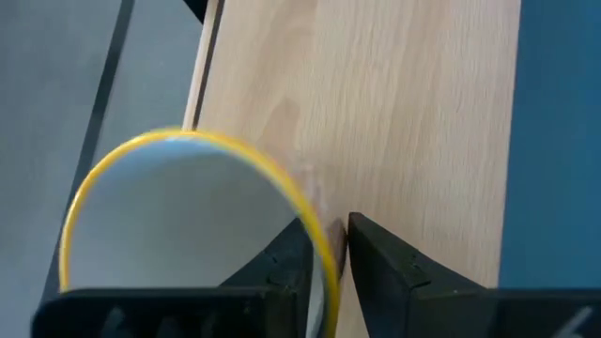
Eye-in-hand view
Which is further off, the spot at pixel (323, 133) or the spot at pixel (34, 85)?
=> the spot at pixel (34, 85)
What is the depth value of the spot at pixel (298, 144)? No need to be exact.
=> 187 mm
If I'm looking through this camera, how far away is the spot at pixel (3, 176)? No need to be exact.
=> 1457 mm
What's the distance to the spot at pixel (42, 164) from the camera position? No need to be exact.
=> 1415 mm
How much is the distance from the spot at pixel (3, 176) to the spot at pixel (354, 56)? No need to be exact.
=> 1953 mm
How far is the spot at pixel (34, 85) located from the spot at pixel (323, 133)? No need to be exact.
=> 1942 mm
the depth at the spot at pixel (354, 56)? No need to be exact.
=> 186 mm
